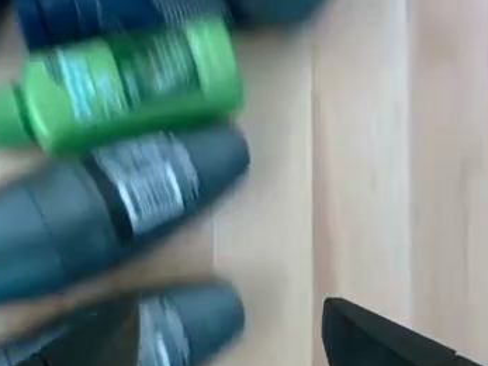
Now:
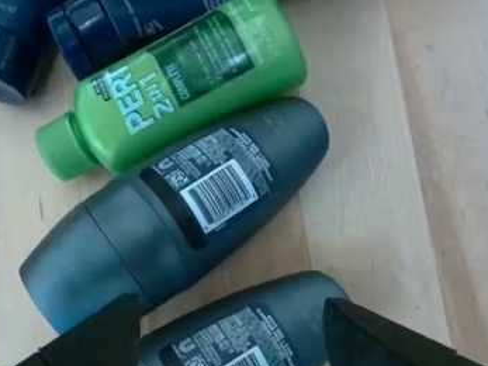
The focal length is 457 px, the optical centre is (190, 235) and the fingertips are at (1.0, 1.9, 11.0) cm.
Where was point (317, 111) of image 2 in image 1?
[243, 137]
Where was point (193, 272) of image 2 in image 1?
[113, 260]
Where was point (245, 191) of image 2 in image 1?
[173, 195]
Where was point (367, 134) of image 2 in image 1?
[278, 166]
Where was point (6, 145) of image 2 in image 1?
out of view
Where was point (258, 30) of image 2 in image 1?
[209, 55]
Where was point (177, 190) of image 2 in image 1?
[115, 183]
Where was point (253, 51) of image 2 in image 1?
[202, 72]
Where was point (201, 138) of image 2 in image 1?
[142, 139]
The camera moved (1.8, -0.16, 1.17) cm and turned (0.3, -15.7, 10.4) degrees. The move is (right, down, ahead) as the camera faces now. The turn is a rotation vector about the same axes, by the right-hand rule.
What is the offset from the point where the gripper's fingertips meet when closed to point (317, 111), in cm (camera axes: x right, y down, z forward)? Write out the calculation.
Match in image 1: (243, 137)
Lens distortion: small
Corrected for the turn = (243, 137) rotated by (-0.3, 15.7, -10.4) degrees = (356, 113)
Disparity in x = 356 − 317 = 39 px
Pixels from centre = 356 − 190 = 166 px
Depth = (focal length × move right − pixels from centre × move ahead) / disparity = (457 × 1.8 − 166 × 1.17) / 39 = (822.6 − 194.22) / 39 = 628.38 / 39 = 16.1 cm
Right of the camera = (x − centre x) × depth / focal length = (317 − 190) × 16.1 / 457 = 4.5 cm
Down from the camera = (y − centre y) × depth / focal length = (111 − 235) × 16.1 / 457 = -4.4 cm
From the fingertips = (right, down, depth) − fingertips = (4.5, -4.4, 16.1) − (1.0, 1.9, 11.0) = (3.5, -6.3, 5.1) cm
Between the fingers? no
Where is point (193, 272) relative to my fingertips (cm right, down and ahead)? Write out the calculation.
Match in image 1: (113, 260)
Lens distortion: small
Corrected for the turn = (113, 260) rotated by (-0.3, 15.7, -10.4) degrees = (244, 264)
Disparity in x = 244 − 193 = 51 px
Pixels from centre = 244 − 190 = 54 px
Depth = (focal length × move right − pixels from centre × move ahead) / disparity = (457 × 1.8 − 54 × 1.17) / 51 = (822.6 − 63.18) / 51 = 759.42 / 51 = 14.9 cm
Right of the camera = (x − centre x) × depth / focal length = (193 − 190) × 14.9 / 457 = 0.1 cm
Down from the camera = (y − centre y) × depth / focal length = (272 − 235) × 14.9 / 457 = 1.2 cm
From the fingertips = (right, down, depth) − fingertips = (0.1, 1.2, 14.9) − (1.0, 1.9, 11.0) = (-0.9, -0.7, 3.9) cm
Between the fingers? no
